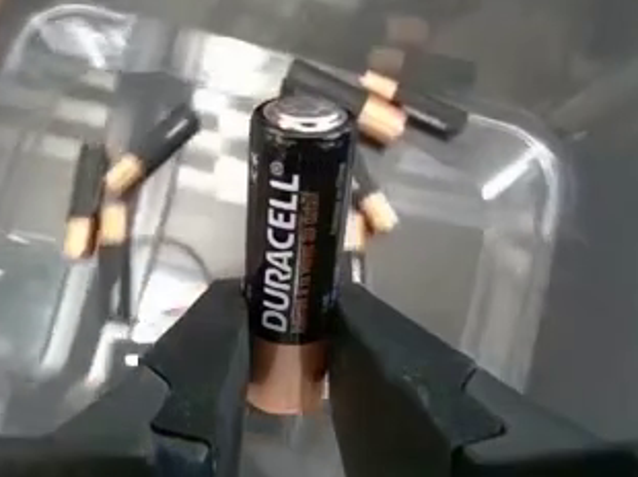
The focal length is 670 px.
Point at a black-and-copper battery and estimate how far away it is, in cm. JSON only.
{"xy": [299, 138], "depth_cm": 8.3}
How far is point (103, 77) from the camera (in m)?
0.270
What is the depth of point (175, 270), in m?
0.256
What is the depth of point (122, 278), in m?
0.255
